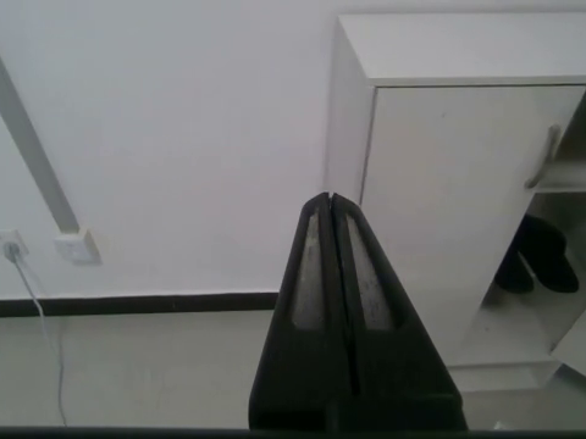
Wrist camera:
Q1. quick q: the spot at [462, 181] under 40 in from the cam? Write 1 for yes and 0 for no.
A1. 1

Q2. quick q: the spot at [44, 67] under 51 in from the cam? Write 1 for yes and 0 for no.
A2. 1

Q3. quick q: the spot at [244, 110] under 20 in from the cam? Write 1 for yes and 0 for no.
A3. 0

Q4. quick q: the spot at [36, 377] under 90 in from the cam? Write 1 for yes and 0 for no.
A4. 1

Q5. quick q: the spot at [277, 211] under 20 in from the cam? Write 1 for yes and 0 for no.
A5. 0

Q6. quick q: the spot at [272, 272] under 20 in from the cam? Write 1 for yes and 0 for no.
A6. 0

Q7. Estimate how far the spot at [155, 144] lies from the spot at [272, 272] in the physical scene. Use inches. Tell me briefly.
A7. Somewhere around 16.9 in.

Q8. How far does the spot at [155, 144] lie from the point of view of this shot, in inches? Tell me briefly.
A8. Approximately 29.8 in.

